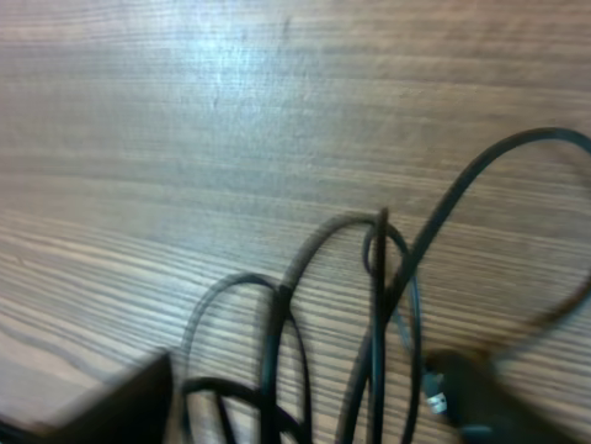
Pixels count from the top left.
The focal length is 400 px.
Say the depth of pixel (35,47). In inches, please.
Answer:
I'd estimate 10.3 in.
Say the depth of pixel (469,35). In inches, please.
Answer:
I'd estimate 6.7 in.
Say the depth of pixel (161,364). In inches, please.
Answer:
I'd estimate 3.4 in.
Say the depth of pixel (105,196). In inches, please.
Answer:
I'd estimate 10.9 in.
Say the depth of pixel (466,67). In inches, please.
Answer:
I'd estimate 6.8 in.
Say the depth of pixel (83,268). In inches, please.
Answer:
I'd estimate 12.1 in.
